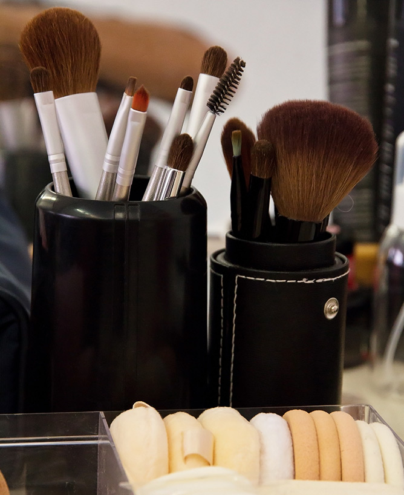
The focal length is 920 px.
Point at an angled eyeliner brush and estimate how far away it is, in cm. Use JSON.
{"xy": [50, 129], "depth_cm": 45.2}
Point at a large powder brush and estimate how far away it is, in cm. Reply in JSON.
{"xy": [314, 161], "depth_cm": 45.9}
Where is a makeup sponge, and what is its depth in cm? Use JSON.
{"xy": [141, 443], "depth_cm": 40.0}
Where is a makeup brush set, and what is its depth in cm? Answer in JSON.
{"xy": [117, 231], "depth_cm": 44.2}
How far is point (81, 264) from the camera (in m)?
0.444
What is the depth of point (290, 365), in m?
0.468
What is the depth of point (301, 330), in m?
0.465
